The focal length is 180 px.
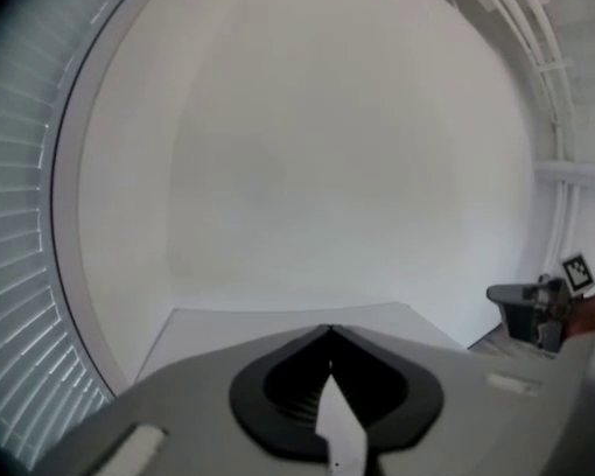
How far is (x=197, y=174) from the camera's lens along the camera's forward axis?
38.7 centimetres

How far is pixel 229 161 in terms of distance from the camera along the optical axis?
0.40 metres

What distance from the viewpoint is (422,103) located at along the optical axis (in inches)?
17.07

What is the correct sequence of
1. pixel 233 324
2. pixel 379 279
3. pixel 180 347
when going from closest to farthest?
pixel 180 347
pixel 233 324
pixel 379 279

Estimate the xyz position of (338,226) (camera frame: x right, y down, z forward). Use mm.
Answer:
(114, -32, 477)

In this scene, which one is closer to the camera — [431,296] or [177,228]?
[177,228]

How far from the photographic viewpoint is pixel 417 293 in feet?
1.91

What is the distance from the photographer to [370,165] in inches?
17.88

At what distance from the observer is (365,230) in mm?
493

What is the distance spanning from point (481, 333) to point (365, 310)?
4.359ft

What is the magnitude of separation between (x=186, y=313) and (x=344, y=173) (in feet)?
1.87

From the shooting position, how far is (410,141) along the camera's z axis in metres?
0.46

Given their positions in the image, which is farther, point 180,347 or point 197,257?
point 197,257

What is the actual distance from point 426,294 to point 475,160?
0.66m

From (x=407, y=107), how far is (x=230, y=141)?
548 millimetres

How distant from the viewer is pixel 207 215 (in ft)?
1.35

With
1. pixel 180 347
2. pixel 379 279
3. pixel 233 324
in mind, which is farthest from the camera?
pixel 379 279

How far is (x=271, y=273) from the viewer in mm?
471

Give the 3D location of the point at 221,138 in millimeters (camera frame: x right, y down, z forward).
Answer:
(-185, -233, 379)

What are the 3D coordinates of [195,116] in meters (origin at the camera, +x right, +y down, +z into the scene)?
(-0.249, -0.285, 0.352)

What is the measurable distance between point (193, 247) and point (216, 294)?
13.8 centimetres

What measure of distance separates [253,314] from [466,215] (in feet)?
3.00
